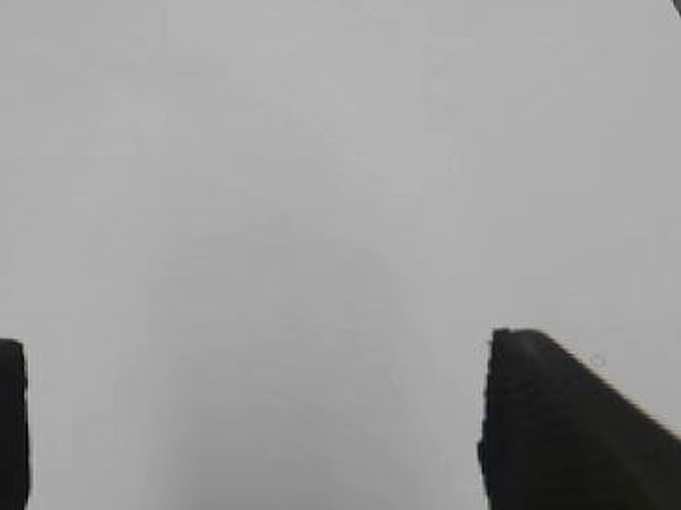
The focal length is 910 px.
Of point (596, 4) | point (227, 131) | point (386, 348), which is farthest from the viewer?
point (596, 4)

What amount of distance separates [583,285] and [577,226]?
0.032 m

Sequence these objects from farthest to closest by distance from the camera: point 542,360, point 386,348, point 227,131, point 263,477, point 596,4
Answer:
point 596,4
point 227,131
point 386,348
point 263,477
point 542,360

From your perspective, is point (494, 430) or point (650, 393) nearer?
point (494, 430)

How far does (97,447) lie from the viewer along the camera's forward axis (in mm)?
344

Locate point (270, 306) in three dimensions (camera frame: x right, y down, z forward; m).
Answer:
(-0.030, 0.022, 0.385)

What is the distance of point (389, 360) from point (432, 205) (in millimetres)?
83

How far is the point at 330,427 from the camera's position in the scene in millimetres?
359

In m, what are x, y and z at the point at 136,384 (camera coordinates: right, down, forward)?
(-0.081, 0.051, 0.359)

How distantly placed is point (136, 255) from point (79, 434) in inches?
3.26

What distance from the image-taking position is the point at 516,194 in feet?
1.418

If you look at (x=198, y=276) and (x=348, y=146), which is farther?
(x=348, y=146)

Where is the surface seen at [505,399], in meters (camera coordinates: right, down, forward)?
(0.020, 0.018, 0.115)

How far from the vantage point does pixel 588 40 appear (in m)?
0.495

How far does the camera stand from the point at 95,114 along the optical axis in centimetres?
43.3

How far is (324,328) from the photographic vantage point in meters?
0.382

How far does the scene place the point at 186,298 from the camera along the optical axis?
15.06 inches

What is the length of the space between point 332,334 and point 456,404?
5.7 cm

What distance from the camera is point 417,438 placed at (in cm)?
36.1

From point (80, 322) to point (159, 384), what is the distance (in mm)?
43

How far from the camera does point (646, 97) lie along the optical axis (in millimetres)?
475

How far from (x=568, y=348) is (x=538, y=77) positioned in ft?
0.513
